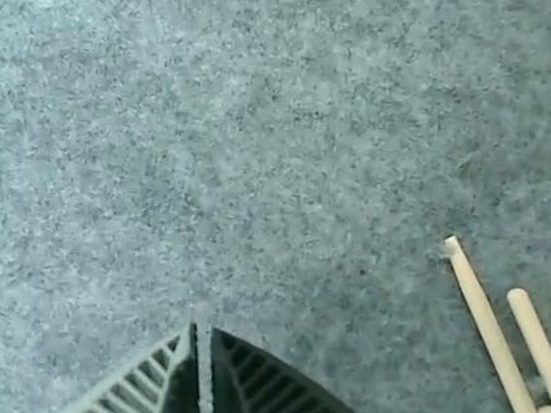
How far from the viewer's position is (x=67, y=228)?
180 millimetres

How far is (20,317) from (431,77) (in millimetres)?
150

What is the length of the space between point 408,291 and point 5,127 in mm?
136

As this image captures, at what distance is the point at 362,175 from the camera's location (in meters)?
0.188

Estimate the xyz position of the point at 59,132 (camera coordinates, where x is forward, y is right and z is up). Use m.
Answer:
(0.185, -0.068, 0.023)

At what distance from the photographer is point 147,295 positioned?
17.8cm

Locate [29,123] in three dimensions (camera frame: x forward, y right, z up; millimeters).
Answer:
(185, -78, 26)

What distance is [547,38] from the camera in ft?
0.661

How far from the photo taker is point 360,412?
17.6 centimetres

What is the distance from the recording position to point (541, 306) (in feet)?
0.609

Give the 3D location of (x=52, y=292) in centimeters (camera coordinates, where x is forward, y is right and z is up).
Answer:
(17.6, -6.8, -2.6)

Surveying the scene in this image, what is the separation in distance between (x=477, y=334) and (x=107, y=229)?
0.119 m

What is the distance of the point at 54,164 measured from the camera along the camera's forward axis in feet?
0.601

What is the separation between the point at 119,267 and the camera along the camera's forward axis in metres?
0.179

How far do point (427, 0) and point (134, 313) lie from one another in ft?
0.454

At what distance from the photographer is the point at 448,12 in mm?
201

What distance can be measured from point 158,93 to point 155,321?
0.072 m

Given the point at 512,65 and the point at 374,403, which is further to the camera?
the point at 512,65

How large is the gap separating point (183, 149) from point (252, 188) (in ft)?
0.083
